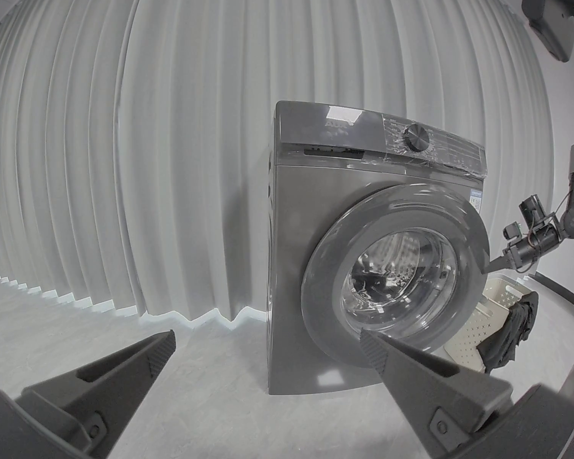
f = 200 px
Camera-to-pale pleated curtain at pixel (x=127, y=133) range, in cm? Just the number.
62.0
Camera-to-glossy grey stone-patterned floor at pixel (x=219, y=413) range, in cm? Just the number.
46.4
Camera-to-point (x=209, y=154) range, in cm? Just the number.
70.0
